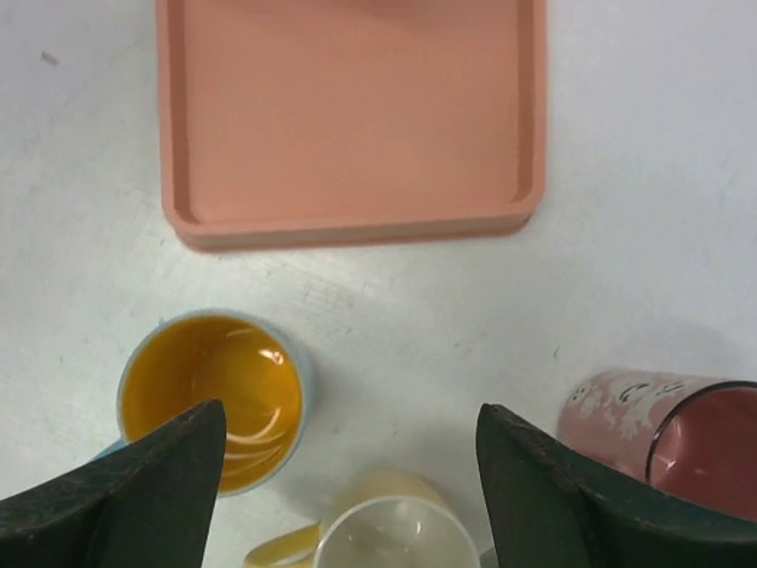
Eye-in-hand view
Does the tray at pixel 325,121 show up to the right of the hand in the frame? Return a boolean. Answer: false
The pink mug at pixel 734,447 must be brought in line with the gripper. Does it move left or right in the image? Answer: left
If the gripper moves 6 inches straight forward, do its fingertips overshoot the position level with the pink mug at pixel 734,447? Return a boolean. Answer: true
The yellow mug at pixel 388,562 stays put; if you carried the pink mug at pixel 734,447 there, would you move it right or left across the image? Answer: left
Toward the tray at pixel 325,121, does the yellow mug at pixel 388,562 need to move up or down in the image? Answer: up
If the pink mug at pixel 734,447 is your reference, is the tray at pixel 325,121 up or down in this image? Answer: up
